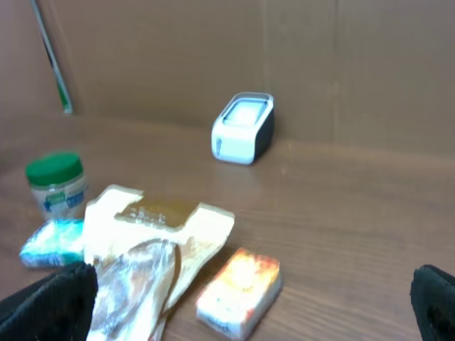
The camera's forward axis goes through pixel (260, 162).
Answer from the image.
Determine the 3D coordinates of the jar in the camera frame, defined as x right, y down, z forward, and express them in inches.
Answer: (-10.3, 0.5, 15.8)
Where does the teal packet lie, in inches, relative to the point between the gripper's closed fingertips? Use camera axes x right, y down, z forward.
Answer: (-9.2, 2.4, 10.3)
